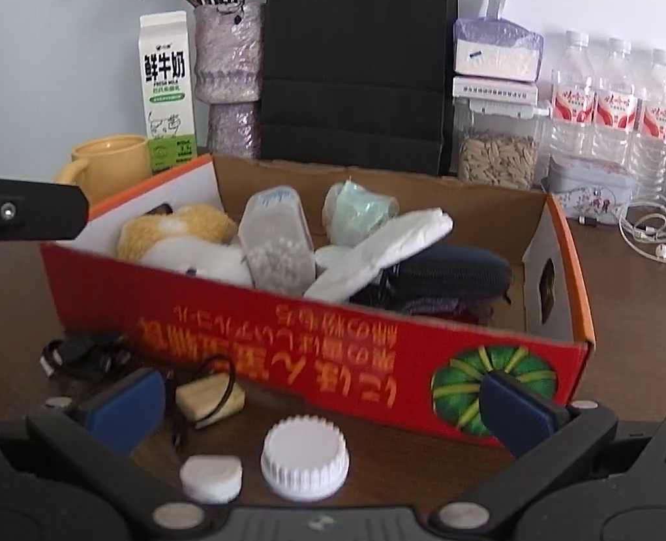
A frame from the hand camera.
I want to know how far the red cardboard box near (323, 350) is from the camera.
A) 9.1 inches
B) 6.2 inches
A)
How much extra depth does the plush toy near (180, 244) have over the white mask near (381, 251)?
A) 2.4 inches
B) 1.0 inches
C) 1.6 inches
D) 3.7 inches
A)
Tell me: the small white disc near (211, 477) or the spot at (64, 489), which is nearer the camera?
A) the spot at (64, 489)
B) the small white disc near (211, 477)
A)
